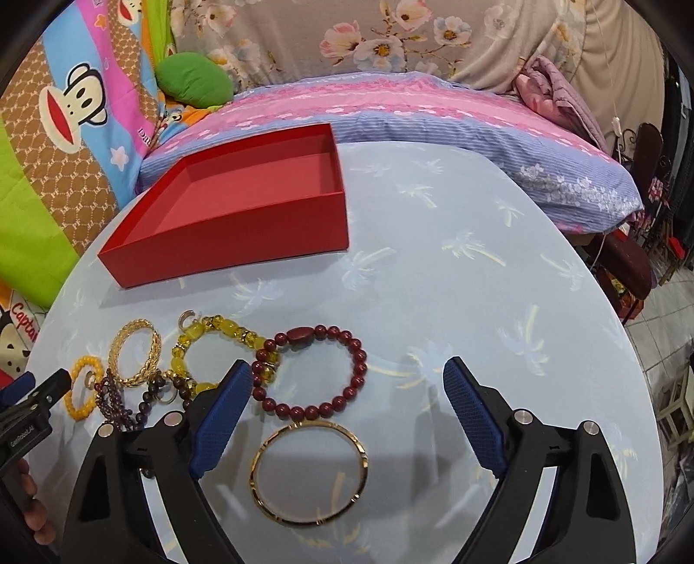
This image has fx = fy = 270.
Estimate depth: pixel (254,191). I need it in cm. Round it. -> 30 cm
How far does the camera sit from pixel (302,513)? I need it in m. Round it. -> 0.10 m
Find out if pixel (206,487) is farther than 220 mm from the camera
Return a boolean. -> false
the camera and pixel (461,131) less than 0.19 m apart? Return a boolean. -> false
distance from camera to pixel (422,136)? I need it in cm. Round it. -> 41 cm
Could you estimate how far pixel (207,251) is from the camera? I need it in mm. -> 193 mm
